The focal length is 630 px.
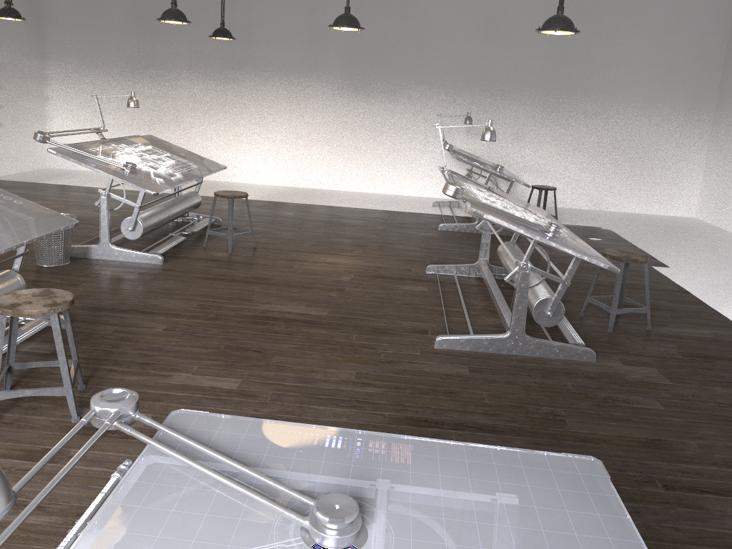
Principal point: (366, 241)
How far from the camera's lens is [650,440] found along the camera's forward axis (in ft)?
9.72

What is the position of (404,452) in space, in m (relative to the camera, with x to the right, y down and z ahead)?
(0.08, 0.43, 1.28)

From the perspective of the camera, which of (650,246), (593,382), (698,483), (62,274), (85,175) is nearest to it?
(698,483)

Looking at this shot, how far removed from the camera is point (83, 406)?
291 cm

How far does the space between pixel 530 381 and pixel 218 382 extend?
5.56 ft

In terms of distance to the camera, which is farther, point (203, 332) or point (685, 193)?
point (685, 193)

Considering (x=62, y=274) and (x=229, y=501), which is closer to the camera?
(x=229, y=501)

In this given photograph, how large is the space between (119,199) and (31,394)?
276 centimetres

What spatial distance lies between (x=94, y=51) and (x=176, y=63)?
4.30 ft

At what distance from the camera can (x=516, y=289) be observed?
379cm

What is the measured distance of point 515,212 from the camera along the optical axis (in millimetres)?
4276

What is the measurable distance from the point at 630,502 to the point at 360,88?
8125mm

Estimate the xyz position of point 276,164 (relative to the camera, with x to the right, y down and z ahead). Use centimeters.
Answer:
(-143, -124, 1012)

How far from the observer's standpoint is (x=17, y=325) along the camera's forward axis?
114 inches

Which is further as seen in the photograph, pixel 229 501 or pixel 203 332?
pixel 203 332

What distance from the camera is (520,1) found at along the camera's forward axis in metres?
9.37

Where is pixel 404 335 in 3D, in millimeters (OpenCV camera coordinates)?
(246, 605, 4069)

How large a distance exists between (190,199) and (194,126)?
3.92 metres

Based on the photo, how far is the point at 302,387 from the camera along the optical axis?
10.7 ft

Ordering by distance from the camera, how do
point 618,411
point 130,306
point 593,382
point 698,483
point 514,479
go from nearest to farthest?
point 514,479
point 698,483
point 618,411
point 593,382
point 130,306

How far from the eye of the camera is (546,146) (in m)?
9.80

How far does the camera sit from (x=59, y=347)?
272cm

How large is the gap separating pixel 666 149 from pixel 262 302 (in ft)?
25.2
